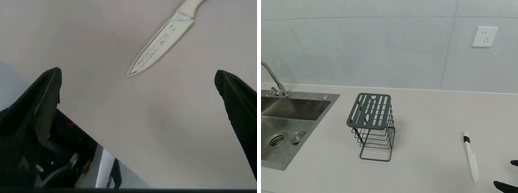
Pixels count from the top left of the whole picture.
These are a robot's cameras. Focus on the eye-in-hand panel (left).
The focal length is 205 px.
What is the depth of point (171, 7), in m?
0.308
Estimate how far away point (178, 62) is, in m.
0.289
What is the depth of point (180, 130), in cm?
27.0
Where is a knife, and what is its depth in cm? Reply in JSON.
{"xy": [175, 27], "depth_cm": 29.2}
